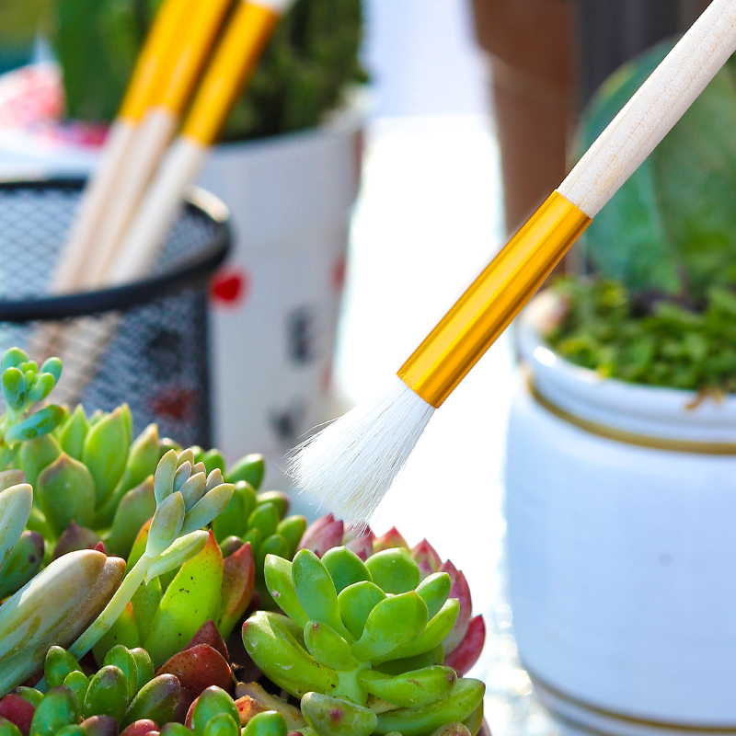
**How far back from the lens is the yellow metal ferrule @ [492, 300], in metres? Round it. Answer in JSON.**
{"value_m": 0.21}

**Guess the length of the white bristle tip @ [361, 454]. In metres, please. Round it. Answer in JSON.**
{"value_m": 0.02}

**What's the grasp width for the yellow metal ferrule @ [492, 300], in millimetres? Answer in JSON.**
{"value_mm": 7}

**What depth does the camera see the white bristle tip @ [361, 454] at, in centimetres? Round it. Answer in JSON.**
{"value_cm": 21}

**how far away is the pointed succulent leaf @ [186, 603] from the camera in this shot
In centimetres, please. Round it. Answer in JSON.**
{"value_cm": 20}

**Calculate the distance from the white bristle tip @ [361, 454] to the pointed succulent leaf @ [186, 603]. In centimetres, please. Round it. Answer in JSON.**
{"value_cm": 3}

